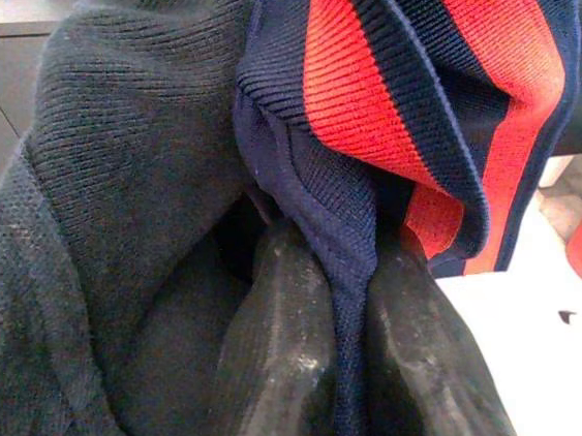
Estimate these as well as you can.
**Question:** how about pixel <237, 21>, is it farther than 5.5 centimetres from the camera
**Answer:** yes

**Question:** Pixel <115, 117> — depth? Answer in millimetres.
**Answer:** about 71 millimetres

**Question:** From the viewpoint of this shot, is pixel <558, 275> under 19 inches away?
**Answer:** no

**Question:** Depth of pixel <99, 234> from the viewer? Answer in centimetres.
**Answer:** about 7.3 centimetres

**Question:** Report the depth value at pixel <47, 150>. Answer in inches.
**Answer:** about 2.6 inches

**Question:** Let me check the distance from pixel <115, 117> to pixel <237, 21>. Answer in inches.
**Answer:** about 1.2 inches

